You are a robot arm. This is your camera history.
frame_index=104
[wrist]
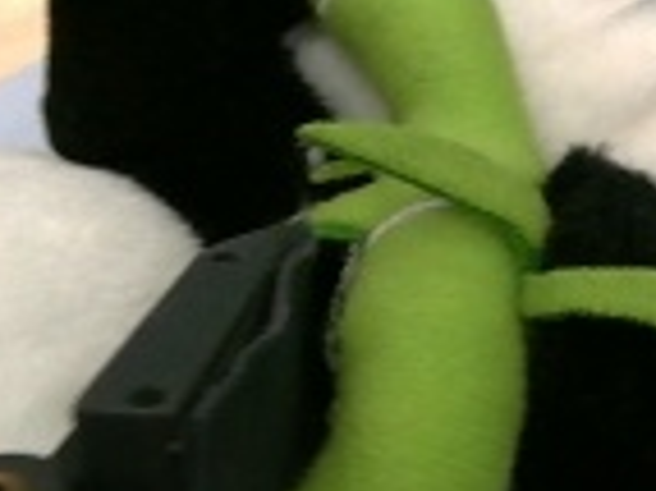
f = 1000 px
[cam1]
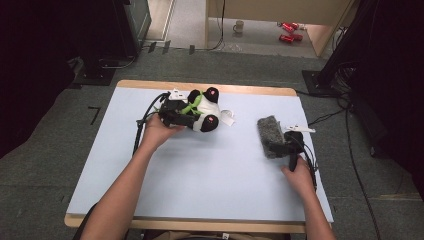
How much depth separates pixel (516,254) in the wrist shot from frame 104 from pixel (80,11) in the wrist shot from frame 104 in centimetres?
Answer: Approximately 4.4 cm
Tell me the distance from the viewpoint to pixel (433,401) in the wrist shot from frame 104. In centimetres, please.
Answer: Approximately 8.0 cm
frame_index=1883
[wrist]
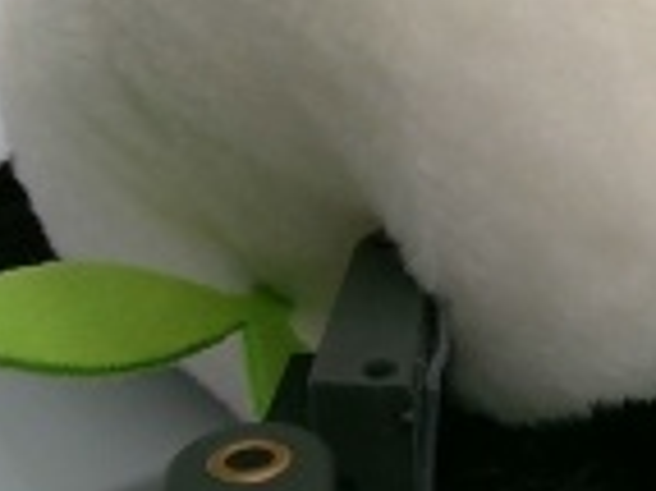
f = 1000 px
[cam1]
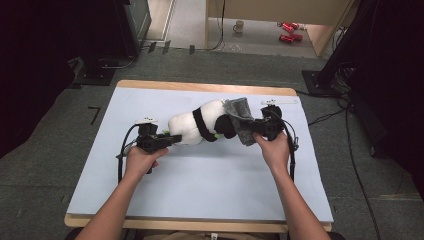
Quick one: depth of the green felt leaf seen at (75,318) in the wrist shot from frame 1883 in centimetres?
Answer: Approximately 10.7 cm
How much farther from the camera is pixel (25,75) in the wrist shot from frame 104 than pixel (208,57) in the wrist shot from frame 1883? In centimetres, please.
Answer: 18.0 cm
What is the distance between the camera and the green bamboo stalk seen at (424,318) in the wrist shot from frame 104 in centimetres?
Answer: Approximately 8.4 cm
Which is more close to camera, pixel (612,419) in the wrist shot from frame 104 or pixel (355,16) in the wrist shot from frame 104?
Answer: Pixel (612,419) in the wrist shot from frame 104
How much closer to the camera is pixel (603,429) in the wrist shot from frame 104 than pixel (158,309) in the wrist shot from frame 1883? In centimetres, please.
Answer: 2.4 cm
